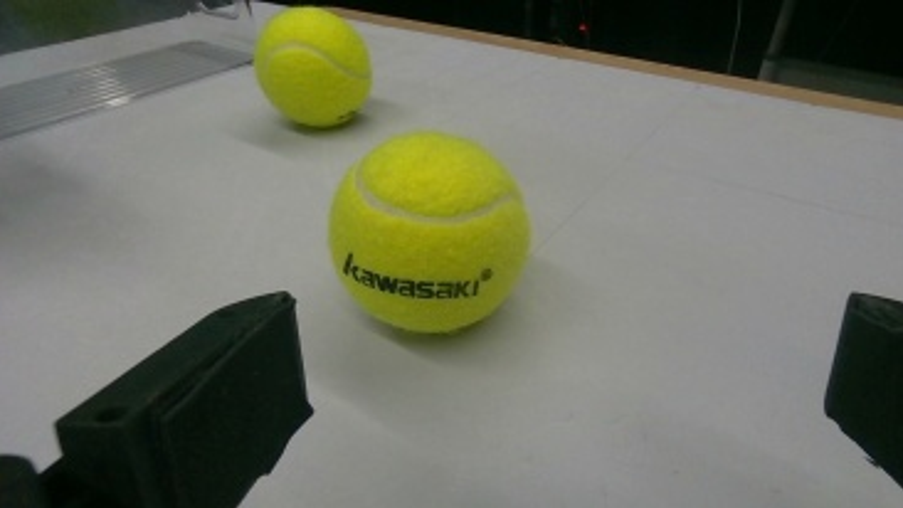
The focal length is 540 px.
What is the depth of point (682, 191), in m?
0.276
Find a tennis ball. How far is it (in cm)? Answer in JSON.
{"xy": [428, 218], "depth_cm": 15.5}
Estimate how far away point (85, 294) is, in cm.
20.7
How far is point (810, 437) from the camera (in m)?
0.161
